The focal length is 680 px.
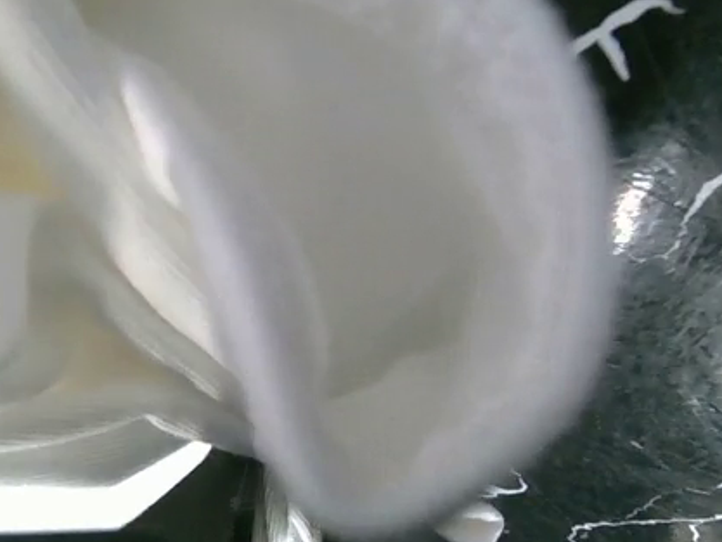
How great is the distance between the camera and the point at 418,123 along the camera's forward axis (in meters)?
0.093

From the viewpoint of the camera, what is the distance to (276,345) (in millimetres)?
110

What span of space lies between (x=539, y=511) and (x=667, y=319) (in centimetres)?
9.7

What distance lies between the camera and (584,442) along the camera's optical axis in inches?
5.77

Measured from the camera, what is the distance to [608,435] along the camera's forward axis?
0.461 feet

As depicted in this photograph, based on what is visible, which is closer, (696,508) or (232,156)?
(232,156)

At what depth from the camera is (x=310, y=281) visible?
0.108m

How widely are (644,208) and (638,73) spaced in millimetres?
21

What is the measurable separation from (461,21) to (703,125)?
0.098 ft

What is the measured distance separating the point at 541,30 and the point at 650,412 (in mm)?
80

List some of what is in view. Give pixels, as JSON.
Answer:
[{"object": "white cloth", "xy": [179, 205]}]

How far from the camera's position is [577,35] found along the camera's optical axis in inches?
3.07

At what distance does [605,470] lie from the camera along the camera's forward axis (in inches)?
6.04

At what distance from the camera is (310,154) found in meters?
0.098

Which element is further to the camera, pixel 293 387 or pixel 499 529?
pixel 499 529

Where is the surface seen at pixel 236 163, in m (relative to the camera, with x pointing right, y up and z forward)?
(-0.018, 0.015, 0.099)

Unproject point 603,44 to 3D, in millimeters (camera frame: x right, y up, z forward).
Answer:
(26, 24, 78)
